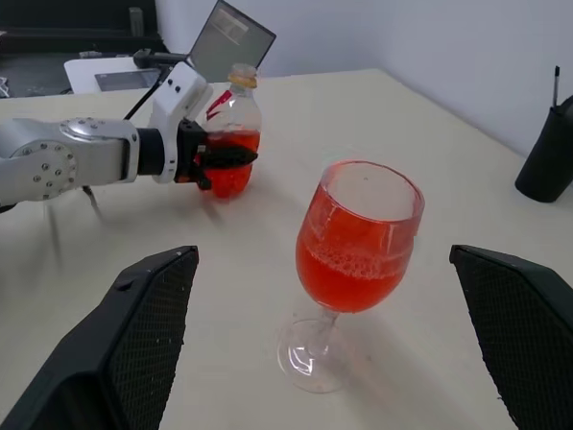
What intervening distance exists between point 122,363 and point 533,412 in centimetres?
7.6

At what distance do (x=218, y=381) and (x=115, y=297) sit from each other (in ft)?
0.774

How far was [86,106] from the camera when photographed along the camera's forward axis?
0.569 meters

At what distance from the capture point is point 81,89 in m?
0.924

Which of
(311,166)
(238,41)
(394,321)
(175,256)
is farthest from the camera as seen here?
(238,41)

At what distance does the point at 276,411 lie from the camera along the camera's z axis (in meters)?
0.268

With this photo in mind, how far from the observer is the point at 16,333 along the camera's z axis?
0.944ft

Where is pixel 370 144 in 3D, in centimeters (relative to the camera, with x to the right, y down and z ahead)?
(13.3, -11.1, 60.5)

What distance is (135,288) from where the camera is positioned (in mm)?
73

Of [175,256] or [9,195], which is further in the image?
[9,195]

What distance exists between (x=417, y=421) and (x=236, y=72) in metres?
0.349

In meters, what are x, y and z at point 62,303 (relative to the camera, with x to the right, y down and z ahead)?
(-0.188, 0.075, 0.313)

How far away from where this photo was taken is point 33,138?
290 mm

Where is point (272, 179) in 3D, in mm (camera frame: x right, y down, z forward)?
(-19, -44, 491)

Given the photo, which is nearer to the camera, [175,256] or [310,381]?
[175,256]

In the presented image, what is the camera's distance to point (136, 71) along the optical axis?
103.0cm

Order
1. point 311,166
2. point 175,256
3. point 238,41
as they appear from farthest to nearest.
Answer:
point 238,41 → point 311,166 → point 175,256

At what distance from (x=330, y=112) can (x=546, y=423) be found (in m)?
0.645

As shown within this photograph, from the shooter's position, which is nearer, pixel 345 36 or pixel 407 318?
pixel 407 318

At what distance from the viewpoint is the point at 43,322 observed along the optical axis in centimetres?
29.8

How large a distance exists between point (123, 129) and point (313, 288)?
0.239m

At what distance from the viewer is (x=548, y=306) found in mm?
68

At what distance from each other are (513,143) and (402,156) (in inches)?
9.54
